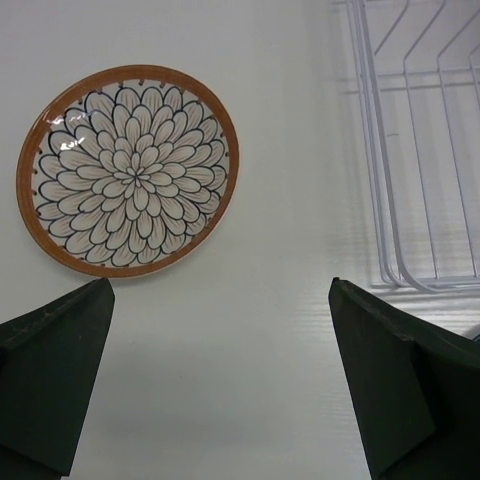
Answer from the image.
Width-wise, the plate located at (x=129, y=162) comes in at 19.8cm.
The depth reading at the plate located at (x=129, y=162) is 37.6cm.
